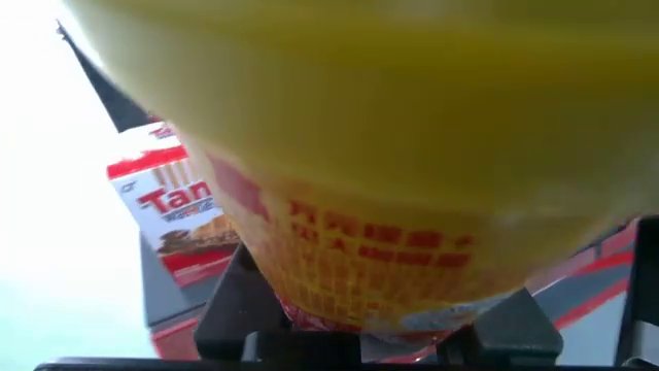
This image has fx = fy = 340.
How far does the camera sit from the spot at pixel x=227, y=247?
0.278m
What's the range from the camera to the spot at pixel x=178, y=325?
0.266m
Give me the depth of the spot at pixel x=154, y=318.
0.268m
